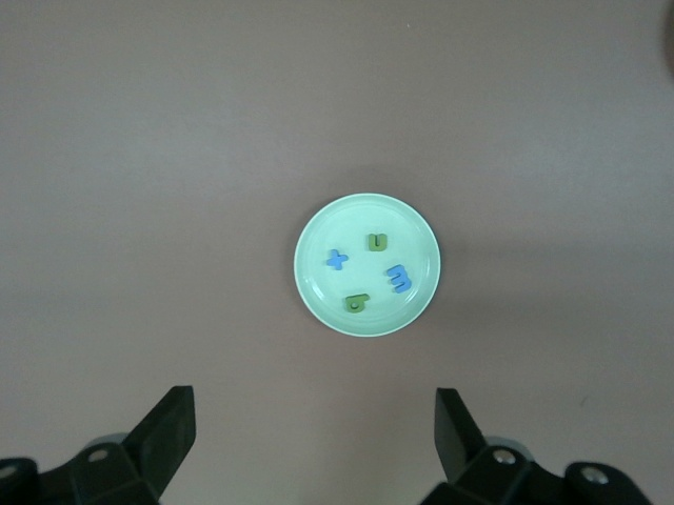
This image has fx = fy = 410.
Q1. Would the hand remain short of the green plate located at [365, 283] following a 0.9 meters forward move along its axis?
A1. Nope.

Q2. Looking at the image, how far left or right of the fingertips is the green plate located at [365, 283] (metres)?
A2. 0.05 right

